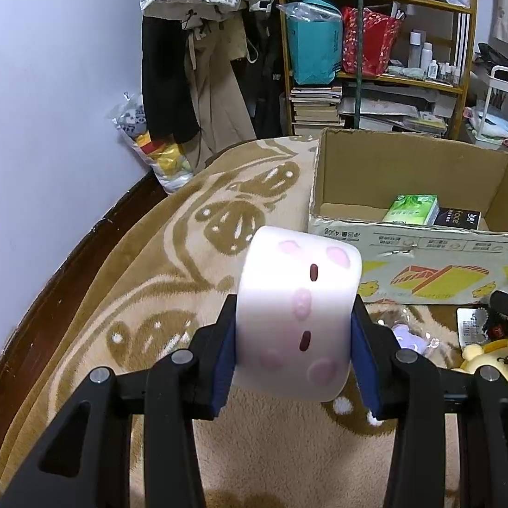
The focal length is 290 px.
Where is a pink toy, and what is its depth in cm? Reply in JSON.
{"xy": [298, 282], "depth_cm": 10.7}
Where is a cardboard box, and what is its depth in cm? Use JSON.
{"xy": [409, 263], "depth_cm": 21.7}
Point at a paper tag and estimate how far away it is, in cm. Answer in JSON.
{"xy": [471, 320], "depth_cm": 24.6}
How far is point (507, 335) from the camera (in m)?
0.212
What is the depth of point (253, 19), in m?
0.920
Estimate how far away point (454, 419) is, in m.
0.178
